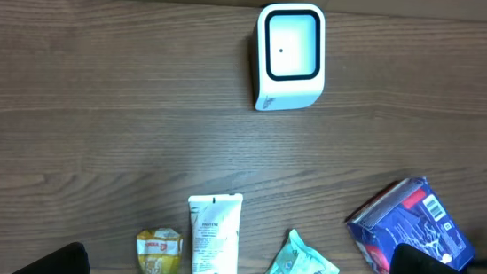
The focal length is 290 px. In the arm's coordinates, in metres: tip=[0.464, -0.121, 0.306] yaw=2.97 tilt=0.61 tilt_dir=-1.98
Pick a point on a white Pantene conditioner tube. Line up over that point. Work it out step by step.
White Pantene conditioner tube: at (214, 209)
Going straight down, the gripper lands at: (197, 212)
Gap right in the picture: about 0.021 m
Gap up in the picture: about 0.004 m
Picture right, in the arm's axes = (cos(yaw), sin(yaw)) = (cos(2.97), sin(2.97)) = (-0.985, 0.171)
Picture up, in the arm's axes = (-sin(yaw), cos(yaw)) = (-0.171, -0.985)
Move = gap right * picture right + gap up * picture up = 0.021 * (-0.985, 0.171) + 0.004 * (-0.171, -0.985) = (-0.021, 0.000) m
Target = tip + move = (0.464, -0.121) + (-0.021, 0.000) = (0.443, -0.121) m
Length of the move = sqrt((-0.021)^2 + 0.000^2) = 0.021 m
Lined up before moving (within 0.02 m)? 0.021 >= 0.02, so no
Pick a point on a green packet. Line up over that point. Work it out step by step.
Green packet: at (159, 242)
Going straight down, the gripper lands at: (197, 212)
Gap right in the picture: about -0.047 m
Gap up in the picture: about -0.034 m
Picture right, in the arm's axes = (cos(yaw), sin(yaw)) = (cos(2.97), sin(2.97)) = (-0.985, 0.171)
Picture up, in the arm's axes = (-sin(yaw), cos(yaw)) = (-0.171, -0.985)
Move = gap right * picture right + gap up * picture up = -0.047 * (-0.985, 0.171) + (-0.034) * (-0.171, -0.985) = (0.052, 0.025) m
Target = tip + move = (0.464, -0.121) + (0.052, 0.025) = (0.516, -0.096) m
Length of the move = sqrt(0.052^2 + 0.025^2) = 0.058 m
Lined up before moving (within 0.02 m)? 0.058 >= 0.02, so no
